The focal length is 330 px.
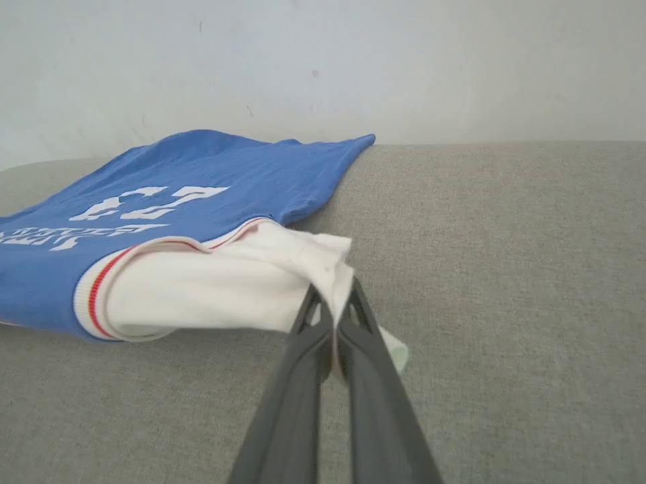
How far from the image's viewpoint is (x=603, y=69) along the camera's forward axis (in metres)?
0.359

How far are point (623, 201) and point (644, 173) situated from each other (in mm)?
55

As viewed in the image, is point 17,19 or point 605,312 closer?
point 605,312

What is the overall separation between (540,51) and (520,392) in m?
0.393

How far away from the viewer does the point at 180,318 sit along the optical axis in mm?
124

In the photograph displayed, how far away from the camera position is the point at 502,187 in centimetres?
27.6

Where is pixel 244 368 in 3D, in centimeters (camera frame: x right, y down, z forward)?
(-4.7, 7.5, 19.9)

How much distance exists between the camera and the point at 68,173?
486 mm

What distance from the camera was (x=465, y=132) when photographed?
1.510 feet

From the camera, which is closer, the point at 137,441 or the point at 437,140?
the point at 137,441

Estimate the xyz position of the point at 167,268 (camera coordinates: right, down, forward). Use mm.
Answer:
(-59, 10, 128)

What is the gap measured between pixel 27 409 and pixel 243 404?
0.150 metres

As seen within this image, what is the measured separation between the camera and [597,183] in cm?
26.4

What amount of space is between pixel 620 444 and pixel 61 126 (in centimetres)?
92.5

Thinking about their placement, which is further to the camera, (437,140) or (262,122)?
(262,122)

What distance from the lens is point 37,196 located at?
0.445 meters

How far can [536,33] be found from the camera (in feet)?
1.165

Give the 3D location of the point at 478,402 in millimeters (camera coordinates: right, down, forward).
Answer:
(78, 81, 162)

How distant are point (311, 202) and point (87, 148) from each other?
0.678m

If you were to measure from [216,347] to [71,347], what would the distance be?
4.42 inches

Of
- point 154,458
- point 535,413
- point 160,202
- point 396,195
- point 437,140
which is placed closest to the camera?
point 535,413

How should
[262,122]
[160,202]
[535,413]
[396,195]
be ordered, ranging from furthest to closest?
[262,122] → [160,202] → [396,195] → [535,413]

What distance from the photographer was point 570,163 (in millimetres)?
292
